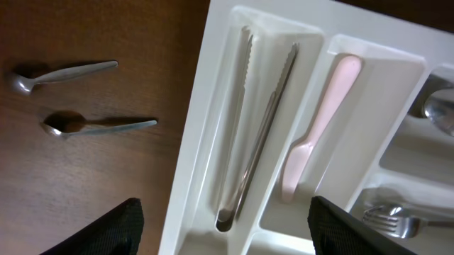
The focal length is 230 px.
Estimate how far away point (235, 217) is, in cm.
29.0
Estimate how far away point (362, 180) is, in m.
0.216
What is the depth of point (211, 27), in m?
0.175
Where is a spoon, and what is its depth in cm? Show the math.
Position in the image: (62, 125)
Edge pixels: (40, 125), (153, 125)
Span in the image = 153 − 40 = 113 px
Actual span ≈ 13.6 cm
Depth = focal length × actual span ÷ span in the image = 230 × 13.6 ÷ 113 = 27.7 cm
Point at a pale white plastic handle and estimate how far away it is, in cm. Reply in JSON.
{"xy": [347, 70], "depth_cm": 22.2}
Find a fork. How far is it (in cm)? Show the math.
Position in the image: (399, 225)
Edge pixels: (404, 238), (409, 216)
Span in the image = √((409 − 404)² + (238 − 216)²) = 23 px
Actual span ≈ 2.6 cm
Depth = focal length × actual span ÷ span in the image = 230 × 2.6 ÷ 23 = 26.0 cm
